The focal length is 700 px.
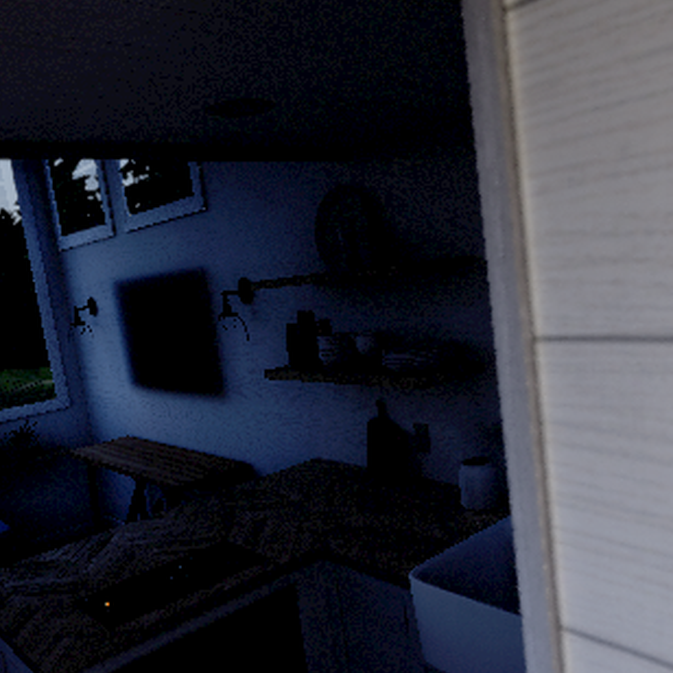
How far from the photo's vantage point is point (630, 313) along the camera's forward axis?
430mm

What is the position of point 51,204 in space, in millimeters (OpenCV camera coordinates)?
(-2389, -1101, 6148)

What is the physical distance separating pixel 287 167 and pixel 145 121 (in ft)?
4.52

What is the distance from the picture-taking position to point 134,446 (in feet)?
17.4

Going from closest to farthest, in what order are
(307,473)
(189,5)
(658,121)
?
(658,121), (189,5), (307,473)

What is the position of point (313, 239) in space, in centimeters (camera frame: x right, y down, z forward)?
(-10, -48, 353)

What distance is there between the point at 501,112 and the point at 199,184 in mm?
3951

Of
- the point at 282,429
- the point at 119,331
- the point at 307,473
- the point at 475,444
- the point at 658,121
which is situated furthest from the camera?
the point at 119,331

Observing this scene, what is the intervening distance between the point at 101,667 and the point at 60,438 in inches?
177

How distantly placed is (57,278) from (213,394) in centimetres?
248

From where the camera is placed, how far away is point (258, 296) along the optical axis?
3.99m

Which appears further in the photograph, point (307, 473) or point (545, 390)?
point (307, 473)

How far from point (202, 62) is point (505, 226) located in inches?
57.7

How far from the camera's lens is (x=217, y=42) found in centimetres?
162

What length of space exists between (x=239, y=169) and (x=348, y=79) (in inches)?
77.7

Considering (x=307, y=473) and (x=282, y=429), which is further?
(x=282, y=429)

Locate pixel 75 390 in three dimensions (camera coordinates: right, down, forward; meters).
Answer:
(-2.29, 0.49, 6.34)

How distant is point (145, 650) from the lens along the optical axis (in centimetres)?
217

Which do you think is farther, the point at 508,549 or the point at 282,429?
the point at 282,429

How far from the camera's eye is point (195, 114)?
7.44 ft

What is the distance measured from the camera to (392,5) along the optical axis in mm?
1502

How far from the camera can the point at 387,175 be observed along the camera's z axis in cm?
307

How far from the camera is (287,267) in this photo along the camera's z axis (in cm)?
374
